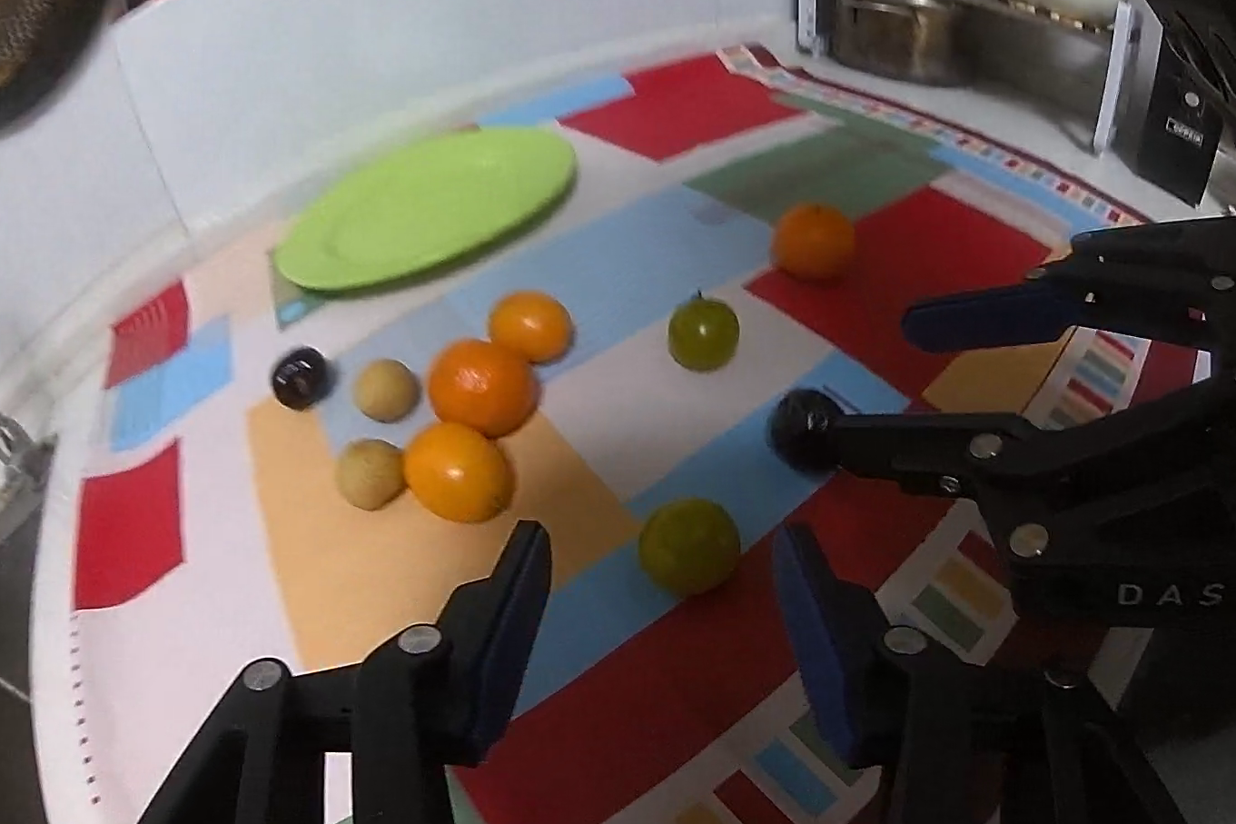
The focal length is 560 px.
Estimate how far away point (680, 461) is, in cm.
19.5
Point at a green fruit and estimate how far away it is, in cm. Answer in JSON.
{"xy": [690, 544], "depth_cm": 14.8}
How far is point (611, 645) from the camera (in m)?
0.15
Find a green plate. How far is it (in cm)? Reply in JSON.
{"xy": [428, 203], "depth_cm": 35.9}
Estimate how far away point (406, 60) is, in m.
0.38
